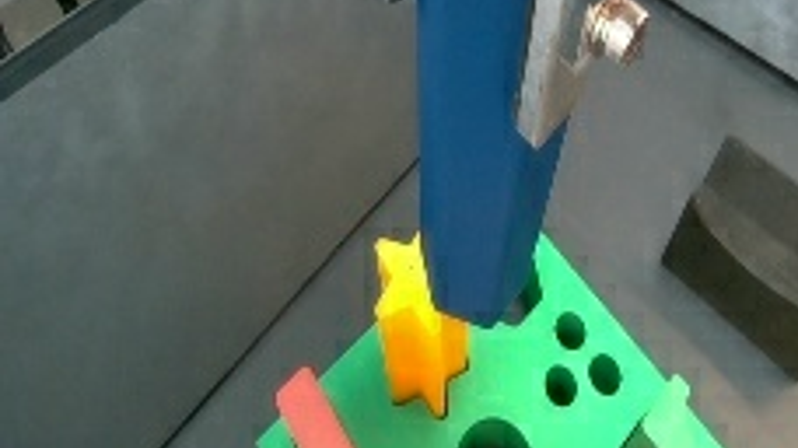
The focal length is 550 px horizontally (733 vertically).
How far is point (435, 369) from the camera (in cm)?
31.5
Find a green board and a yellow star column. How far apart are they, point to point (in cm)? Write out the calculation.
Green board: at (575, 383), depth: about 37.3 cm
Yellow star column: at (425, 348), depth: about 31.0 cm
Offset in the image plane: about 10.7 cm
Depth offset = 37.3 - 31.0 = 6.3 cm
Straight-line distance = sqrt(offset in the image plane^2 + depth offset^2) = sqrt(10.7^2 + 6.3^2) = 12.4 cm
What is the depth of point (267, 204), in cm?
43.8
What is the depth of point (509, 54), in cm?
13.4
